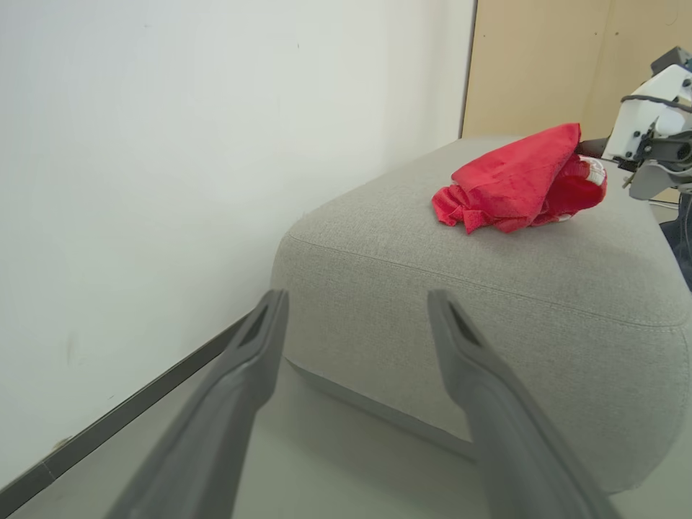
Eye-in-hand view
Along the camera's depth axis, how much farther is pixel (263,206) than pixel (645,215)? 11.2 in
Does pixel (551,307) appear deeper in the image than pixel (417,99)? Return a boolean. false
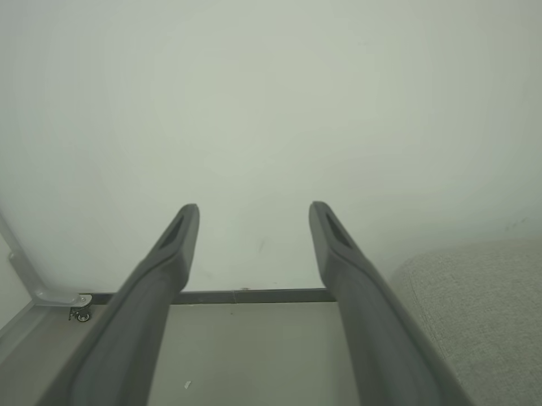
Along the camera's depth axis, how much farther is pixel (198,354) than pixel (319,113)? 5.3 in
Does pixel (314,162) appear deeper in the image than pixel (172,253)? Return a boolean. true
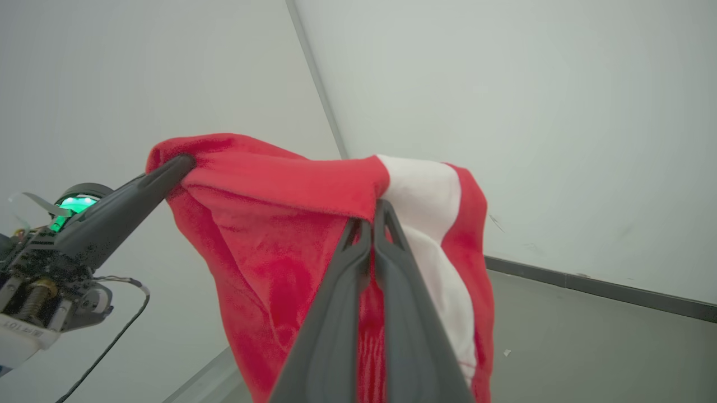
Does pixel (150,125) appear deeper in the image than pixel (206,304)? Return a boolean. false
